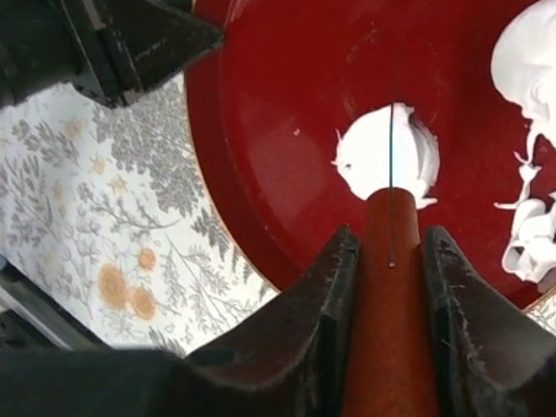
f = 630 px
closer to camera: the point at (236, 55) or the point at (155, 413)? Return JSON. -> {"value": "point at (155, 413)"}
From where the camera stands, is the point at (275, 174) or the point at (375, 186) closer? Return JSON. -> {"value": "point at (375, 186)"}
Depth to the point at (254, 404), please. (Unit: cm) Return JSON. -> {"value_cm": 4.6}
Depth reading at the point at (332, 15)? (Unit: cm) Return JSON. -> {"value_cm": 38.9}
